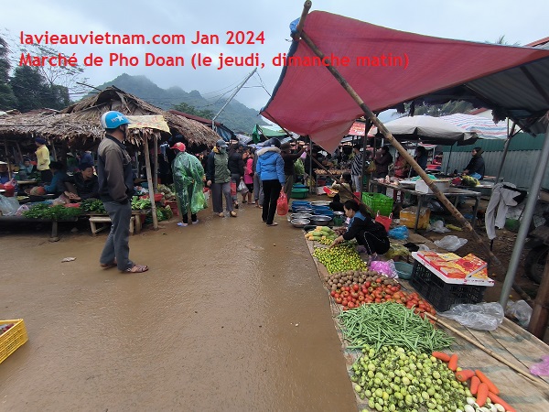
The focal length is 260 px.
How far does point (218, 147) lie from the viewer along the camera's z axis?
6660mm

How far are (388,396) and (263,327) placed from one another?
134 cm

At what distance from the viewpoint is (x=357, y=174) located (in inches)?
382

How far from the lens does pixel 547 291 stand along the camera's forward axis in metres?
2.59

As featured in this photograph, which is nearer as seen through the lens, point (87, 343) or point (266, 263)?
point (87, 343)

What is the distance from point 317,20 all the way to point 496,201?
13.2 ft

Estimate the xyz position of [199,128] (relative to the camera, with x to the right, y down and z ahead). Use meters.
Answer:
(-2.99, -3.07, 10.38)

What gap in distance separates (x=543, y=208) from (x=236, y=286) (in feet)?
16.7

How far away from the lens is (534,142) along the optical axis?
8961 mm

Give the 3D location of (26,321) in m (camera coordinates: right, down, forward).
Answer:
(-2.79, 1.30, 2.94)

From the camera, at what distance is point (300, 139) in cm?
1405

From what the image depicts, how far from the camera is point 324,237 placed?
536cm

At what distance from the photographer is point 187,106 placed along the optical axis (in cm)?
4325

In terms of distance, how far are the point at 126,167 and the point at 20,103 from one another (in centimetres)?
3365

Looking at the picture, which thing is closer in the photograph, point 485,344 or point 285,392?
point 285,392

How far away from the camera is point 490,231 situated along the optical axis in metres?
4.23

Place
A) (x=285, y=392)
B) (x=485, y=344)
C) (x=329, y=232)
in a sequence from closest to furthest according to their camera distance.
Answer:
1. (x=285, y=392)
2. (x=485, y=344)
3. (x=329, y=232)

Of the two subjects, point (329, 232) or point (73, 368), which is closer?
point (73, 368)

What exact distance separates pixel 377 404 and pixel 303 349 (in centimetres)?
79

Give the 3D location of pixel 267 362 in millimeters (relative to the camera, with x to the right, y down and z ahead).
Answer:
(-62, 1413, 2371)

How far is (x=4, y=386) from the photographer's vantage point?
2.12 m

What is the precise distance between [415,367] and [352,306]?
1.01 metres

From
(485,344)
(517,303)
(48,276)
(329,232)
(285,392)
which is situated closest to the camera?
(285,392)
